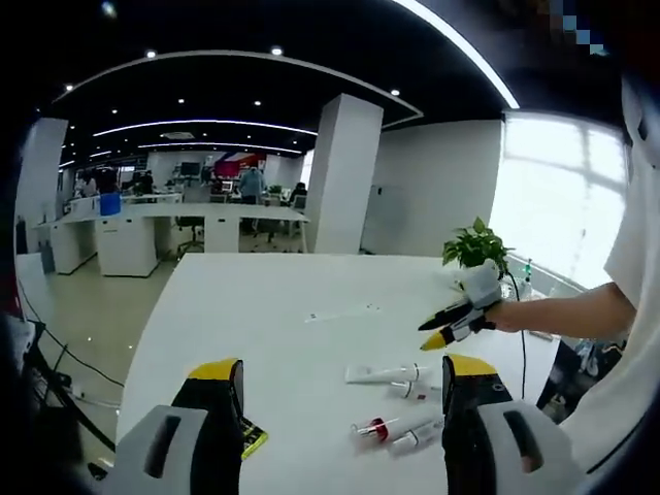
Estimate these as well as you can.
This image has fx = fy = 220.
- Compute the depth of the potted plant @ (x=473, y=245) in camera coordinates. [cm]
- Depth: 90.4 cm.
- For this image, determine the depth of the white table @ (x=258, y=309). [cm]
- 58.1 cm from the camera.
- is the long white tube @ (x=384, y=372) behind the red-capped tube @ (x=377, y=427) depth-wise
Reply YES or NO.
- YES.
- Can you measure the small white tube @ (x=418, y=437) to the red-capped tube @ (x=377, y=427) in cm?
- Close to 7.2 cm.
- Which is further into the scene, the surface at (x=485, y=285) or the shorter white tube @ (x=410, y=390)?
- The shorter white tube @ (x=410, y=390) is the farther one.
